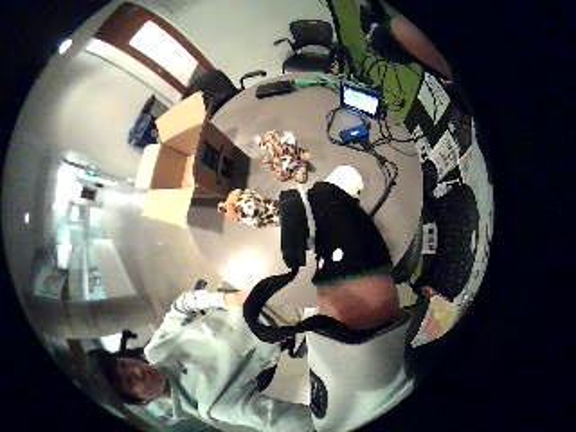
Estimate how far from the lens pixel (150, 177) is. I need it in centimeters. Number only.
48.2

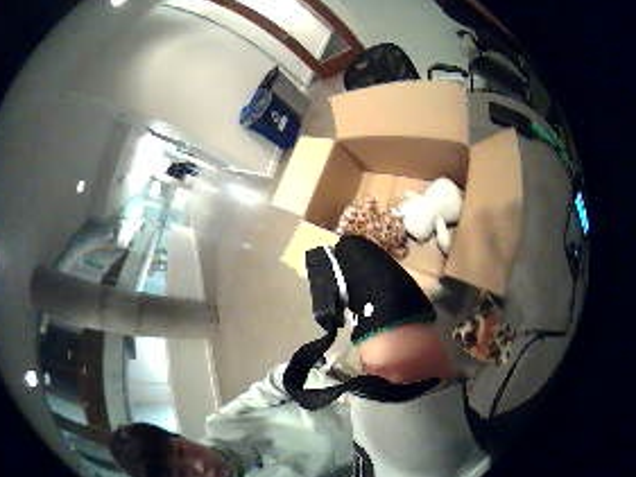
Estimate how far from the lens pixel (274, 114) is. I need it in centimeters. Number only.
186.6

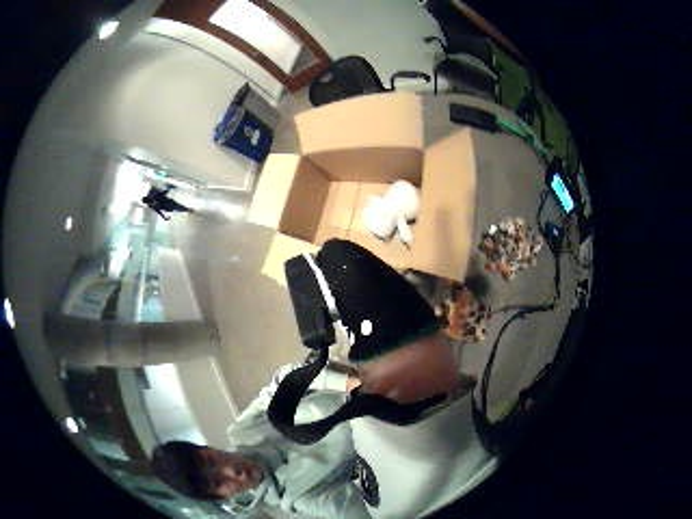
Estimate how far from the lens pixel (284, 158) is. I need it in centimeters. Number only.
42.8

